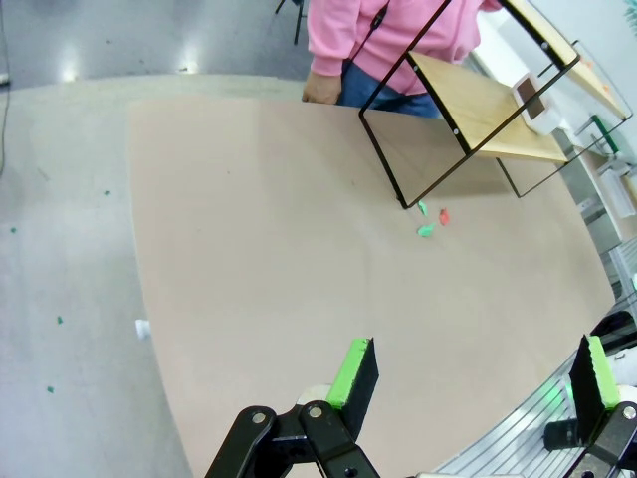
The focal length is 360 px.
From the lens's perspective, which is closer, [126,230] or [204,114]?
[204,114]

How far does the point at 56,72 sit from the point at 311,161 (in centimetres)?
153.7

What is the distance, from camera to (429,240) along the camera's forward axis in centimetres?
59.0

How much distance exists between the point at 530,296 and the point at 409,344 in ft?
1.148

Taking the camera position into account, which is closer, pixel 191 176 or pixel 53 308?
pixel 191 176

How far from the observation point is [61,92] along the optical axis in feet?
3.769

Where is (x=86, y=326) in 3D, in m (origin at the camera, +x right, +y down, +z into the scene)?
(-0.748, 0.214, 0.936)

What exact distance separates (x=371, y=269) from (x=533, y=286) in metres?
0.408

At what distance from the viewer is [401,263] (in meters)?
0.547

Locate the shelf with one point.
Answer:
(478, 111)

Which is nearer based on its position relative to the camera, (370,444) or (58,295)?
(370,444)

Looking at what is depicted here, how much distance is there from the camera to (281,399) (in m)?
0.386

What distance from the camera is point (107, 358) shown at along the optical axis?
36.90 inches

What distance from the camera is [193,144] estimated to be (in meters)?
0.458

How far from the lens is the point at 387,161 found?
2.005 feet

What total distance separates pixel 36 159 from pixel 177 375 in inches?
49.47

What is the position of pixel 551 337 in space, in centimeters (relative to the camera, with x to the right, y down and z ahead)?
(47.4, 16.7, 64.0)

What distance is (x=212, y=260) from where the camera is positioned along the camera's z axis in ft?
1.368
